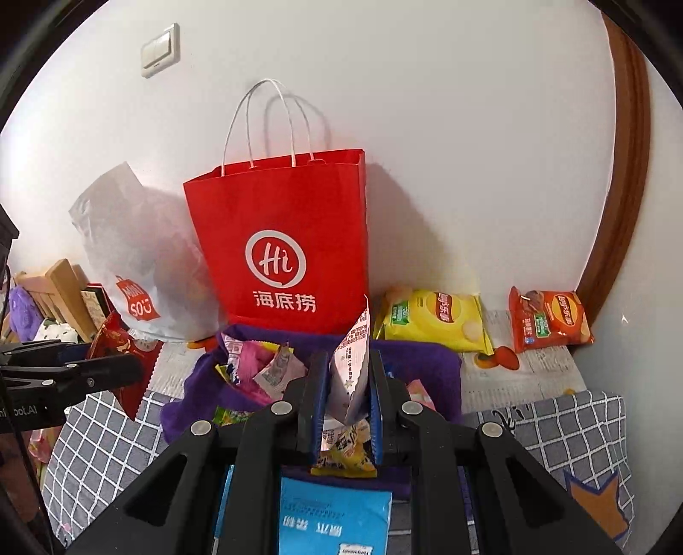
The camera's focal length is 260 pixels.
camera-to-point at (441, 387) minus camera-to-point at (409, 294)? About -0.120 m
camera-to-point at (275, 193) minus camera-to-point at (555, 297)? About -0.114 m
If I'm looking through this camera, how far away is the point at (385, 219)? About 0.384 m
